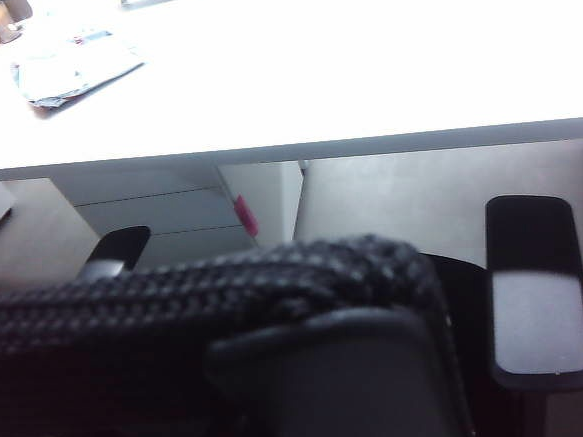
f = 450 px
distance from camera to the armrest near (539, 285)? Report lengths in cm. Return JSON.
Answer: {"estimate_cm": 45.2}
Distance of the spot at pixel (290, 223) from the lens? Report lengths in cm. Return JSON.
Answer: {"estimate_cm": 143.7}
Could you figure out which of the spot at pixel (46, 239) and the pale grey drawer cabinet near (163, 209) is farther away? Return JSON.
Answer: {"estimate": "spot at pixel (46, 239)"}
